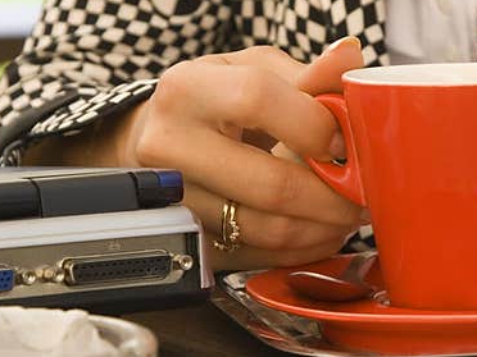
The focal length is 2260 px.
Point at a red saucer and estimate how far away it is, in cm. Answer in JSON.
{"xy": [473, 329], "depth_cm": 82.5}
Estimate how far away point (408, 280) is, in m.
0.86
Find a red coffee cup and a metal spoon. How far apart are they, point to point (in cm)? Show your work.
Red coffee cup: at (455, 177), depth: about 83.8 cm
Metal spoon: at (335, 283), depth: about 87.5 cm
Offset in the image plane: about 6.2 cm
Depth offset = 87.5 - 83.8 = 3.7 cm
Distance = sqrt(offset in the image plane^2 + depth offset^2) = sqrt(6.2^2 + 3.7^2) = 7.2 cm
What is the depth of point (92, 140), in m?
1.12
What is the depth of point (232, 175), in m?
0.94
